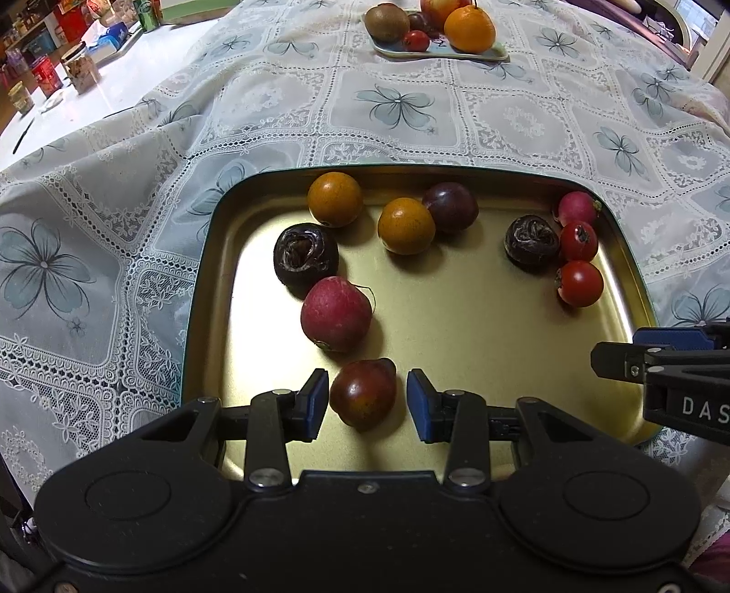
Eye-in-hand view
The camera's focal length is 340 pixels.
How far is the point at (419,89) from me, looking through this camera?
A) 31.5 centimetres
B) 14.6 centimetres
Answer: A)
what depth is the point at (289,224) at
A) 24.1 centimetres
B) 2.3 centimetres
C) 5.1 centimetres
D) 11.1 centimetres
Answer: A)
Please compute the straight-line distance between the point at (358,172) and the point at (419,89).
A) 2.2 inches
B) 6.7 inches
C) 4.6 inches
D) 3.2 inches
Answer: B)
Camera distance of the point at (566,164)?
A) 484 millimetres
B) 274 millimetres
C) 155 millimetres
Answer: B)
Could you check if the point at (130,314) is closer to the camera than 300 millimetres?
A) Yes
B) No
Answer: A)
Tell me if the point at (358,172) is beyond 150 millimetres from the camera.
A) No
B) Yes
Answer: B)
